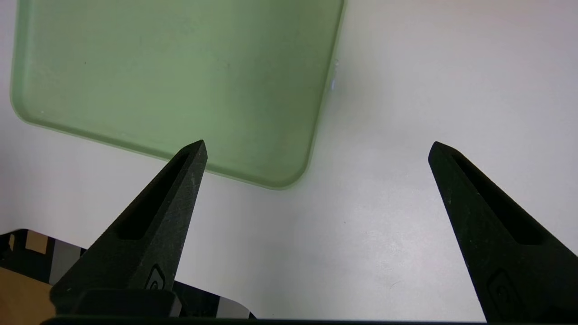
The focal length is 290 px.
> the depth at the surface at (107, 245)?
Looks like 70 millimetres.
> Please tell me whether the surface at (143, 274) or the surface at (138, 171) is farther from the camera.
I think the surface at (138, 171).
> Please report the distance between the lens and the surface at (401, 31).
Close to 278 millimetres.
